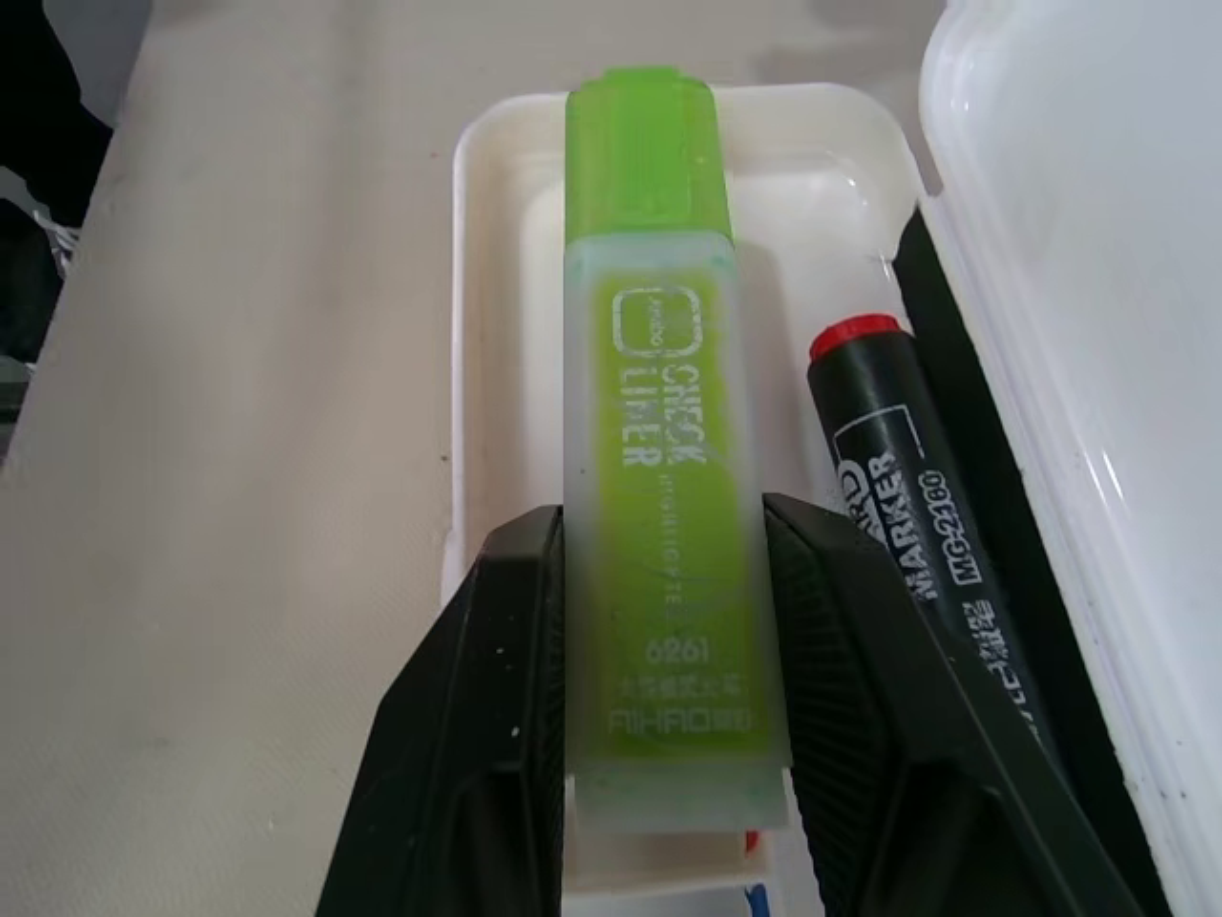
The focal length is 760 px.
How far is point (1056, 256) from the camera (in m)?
0.12
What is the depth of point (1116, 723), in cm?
10.3
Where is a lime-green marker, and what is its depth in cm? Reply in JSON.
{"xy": [676, 711], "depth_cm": 8.1}
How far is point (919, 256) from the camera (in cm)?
14.3
